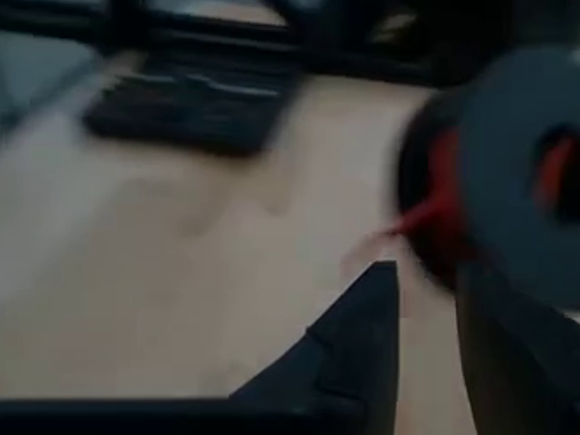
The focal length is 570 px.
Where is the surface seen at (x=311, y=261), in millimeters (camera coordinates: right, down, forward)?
(16, 28, 377)

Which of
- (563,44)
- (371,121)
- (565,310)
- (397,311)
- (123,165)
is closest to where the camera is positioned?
(397,311)

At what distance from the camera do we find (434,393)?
29.4 centimetres

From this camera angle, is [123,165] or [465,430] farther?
[123,165]

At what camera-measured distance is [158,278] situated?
14.45 inches

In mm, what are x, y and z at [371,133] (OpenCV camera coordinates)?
(75, -76, 507)

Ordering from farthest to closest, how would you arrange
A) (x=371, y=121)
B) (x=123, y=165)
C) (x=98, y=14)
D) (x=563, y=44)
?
(x=98, y=14) > (x=371, y=121) > (x=123, y=165) > (x=563, y=44)

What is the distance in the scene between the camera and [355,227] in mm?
404

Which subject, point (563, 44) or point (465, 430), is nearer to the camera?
point (563, 44)

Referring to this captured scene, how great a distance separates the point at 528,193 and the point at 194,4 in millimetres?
697

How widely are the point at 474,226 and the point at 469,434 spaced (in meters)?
0.19

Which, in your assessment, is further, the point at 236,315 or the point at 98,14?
the point at 98,14

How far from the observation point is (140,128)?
1.604ft

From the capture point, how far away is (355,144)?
493 mm

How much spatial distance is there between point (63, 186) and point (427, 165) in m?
0.36

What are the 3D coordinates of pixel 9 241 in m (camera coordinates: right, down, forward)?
(-0.179, 0.015, 0.397)

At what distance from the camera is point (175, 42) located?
62.5cm

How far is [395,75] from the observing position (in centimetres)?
58.9

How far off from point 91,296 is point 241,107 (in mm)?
221

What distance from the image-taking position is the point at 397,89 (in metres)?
0.58

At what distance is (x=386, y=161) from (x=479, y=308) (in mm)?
395

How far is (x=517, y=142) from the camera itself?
0.13 metres

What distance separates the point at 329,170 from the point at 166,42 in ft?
0.91
